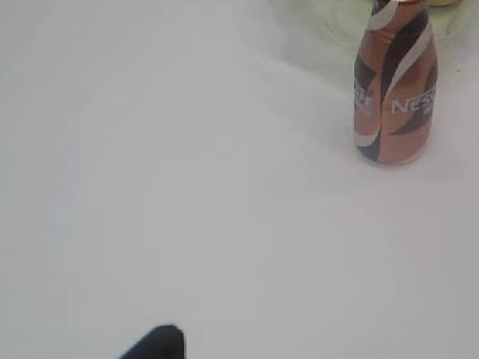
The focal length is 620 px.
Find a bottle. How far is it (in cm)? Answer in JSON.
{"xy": [395, 64], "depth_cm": 39.4}
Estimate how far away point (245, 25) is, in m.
0.58
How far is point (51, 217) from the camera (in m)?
0.44
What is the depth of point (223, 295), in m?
0.40
